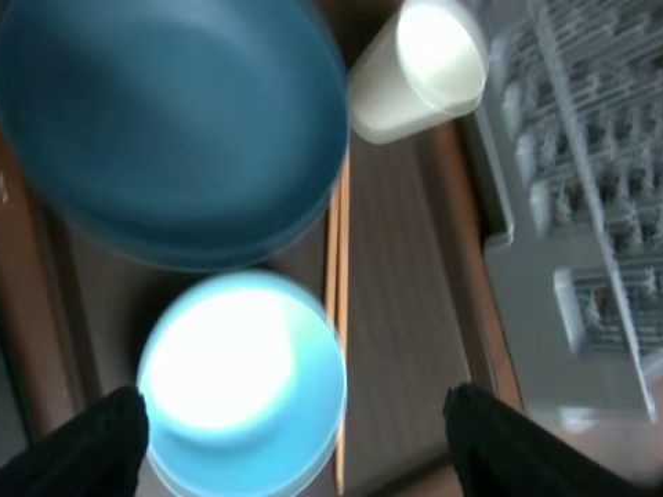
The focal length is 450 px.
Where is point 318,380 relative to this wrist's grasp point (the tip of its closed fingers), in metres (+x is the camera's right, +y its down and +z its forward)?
(0.001, 0.047, 0.181)

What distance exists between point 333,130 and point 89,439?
25.5 cm

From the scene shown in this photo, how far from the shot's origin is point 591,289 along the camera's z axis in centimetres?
35.1

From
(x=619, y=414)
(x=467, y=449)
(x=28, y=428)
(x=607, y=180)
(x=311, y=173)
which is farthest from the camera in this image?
(x=607, y=180)

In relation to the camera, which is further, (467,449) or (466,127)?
(466,127)

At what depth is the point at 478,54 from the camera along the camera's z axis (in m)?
0.311

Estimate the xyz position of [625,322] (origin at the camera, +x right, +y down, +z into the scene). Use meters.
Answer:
(0.204, 0.052, 0.330)

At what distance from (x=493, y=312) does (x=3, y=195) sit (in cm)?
37.7

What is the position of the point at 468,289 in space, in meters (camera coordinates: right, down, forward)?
(0.114, 0.034, 0.388)

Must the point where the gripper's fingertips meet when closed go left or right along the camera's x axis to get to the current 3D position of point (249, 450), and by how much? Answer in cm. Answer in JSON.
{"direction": "left", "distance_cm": 4.0}

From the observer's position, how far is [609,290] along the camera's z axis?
1.093 ft

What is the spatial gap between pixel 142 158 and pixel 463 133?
27.9cm

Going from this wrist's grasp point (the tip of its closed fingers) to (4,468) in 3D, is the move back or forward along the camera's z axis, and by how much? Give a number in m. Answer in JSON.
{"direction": "back", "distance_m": 0.035}

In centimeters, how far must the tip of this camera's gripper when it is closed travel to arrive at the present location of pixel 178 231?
19.0

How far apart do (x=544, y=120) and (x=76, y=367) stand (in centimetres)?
35.8

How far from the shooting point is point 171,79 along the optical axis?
0.286 metres

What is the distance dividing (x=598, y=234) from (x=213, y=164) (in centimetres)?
27.2

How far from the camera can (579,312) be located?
36.4 centimetres

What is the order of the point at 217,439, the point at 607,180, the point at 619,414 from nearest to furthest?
the point at 217,439, the point at 619,414, the point at 607,180

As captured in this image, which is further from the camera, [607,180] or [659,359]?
[607,180]

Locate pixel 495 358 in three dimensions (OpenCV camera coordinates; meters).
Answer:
(0.140, 0.095, 0.399)

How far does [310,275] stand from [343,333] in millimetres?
48

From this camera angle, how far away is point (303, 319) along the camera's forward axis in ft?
0.896

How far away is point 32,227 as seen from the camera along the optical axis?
23.6cm

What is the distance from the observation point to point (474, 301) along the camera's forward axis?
1.276ft

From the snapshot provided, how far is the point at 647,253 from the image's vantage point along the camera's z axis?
1.645 feet

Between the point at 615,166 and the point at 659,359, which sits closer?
the point at 659,359
